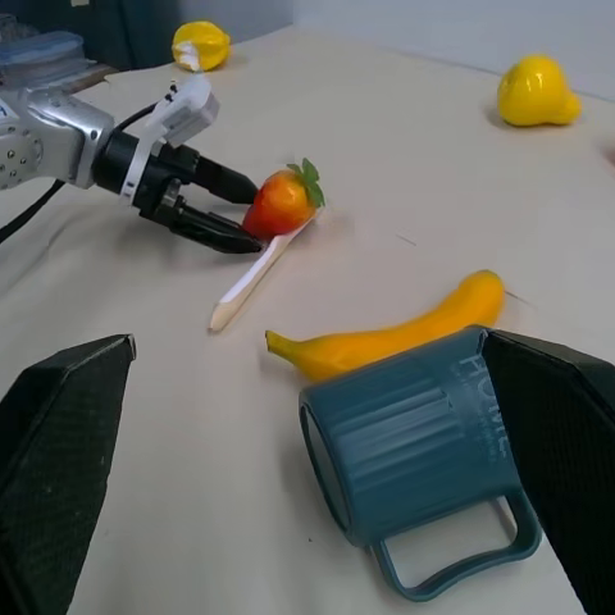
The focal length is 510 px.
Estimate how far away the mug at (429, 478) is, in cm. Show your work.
Physical size ≈ 9.4 cm
Edges: (386, 360), (465, 576)
Size in the image = sqrt((465 - 386)^2 + (576 - 360)^2) = 230 px
Depth = focal length * physical size / size in the image = 510 * 9.4 / 230 = 20.8 cm
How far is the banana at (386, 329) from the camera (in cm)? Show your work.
Physical size ≈ 14.1 cm
Edges: (285, 358), (505, 296)
Size in the image = sqrt((505 - 285)^2 + (358 - 296)^2) = 229 px
Depth = focal length * physical size / size in the image = 510 * 14.1 / 229 = 31.4 cm
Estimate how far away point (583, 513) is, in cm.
6.9
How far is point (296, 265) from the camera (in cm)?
39.6
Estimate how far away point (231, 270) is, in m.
0.394
